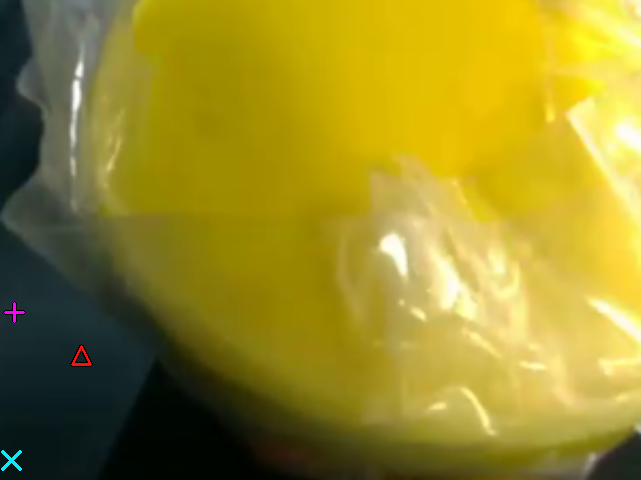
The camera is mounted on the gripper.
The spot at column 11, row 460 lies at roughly 23.3 centimetres from the camera.
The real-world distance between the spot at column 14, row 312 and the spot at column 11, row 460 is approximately 7.1 centimetres.
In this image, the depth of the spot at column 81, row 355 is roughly 26.0 centimetres.
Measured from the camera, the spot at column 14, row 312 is 27.1 centimetres away.
